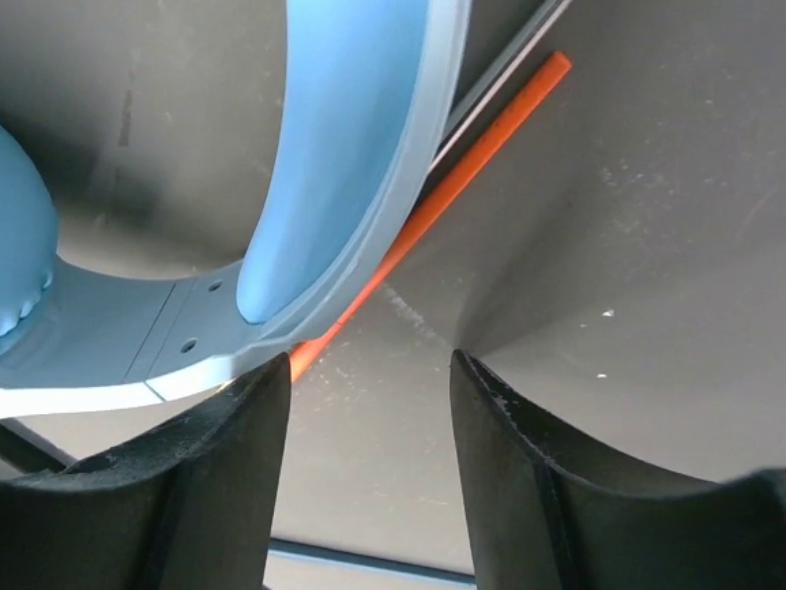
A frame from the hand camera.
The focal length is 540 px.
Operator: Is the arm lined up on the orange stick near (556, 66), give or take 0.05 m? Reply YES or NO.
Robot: NO
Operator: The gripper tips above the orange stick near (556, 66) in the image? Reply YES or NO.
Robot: NO
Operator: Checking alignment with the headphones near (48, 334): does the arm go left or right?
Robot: Left
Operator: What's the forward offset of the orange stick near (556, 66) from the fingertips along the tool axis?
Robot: 0.016 m
